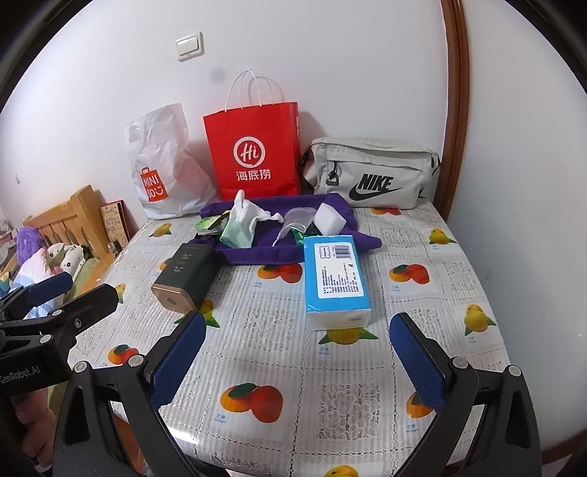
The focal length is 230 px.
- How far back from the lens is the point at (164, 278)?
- 13.2 inches
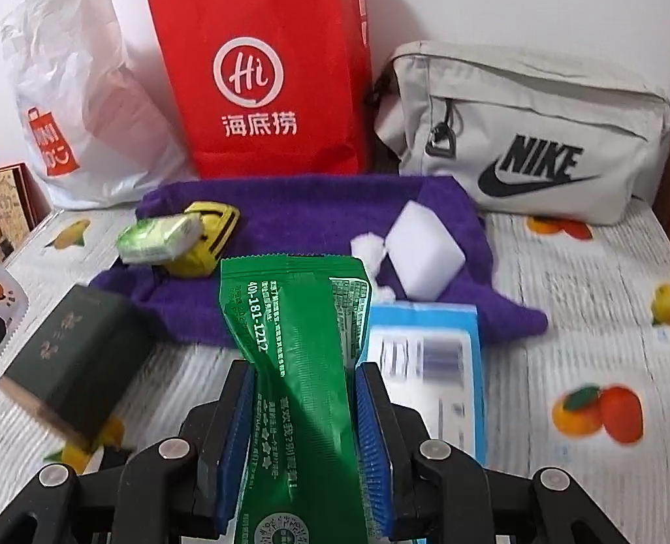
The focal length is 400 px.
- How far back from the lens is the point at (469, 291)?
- 11.9 inches
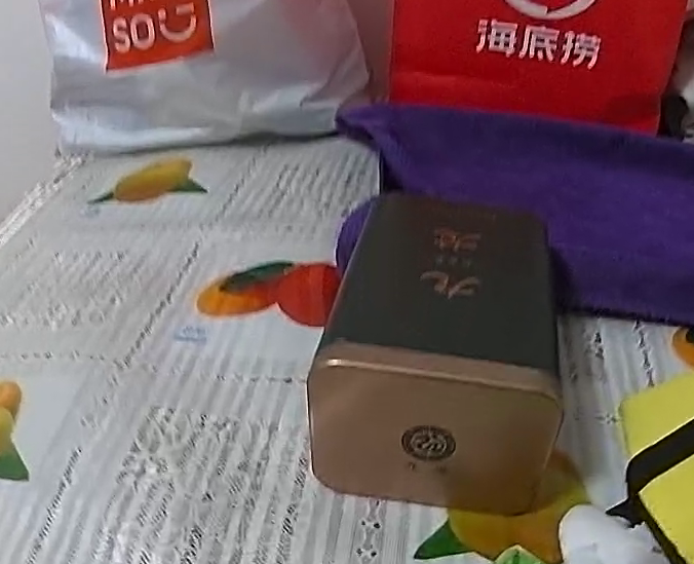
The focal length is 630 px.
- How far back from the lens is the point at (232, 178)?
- 17.4 inches
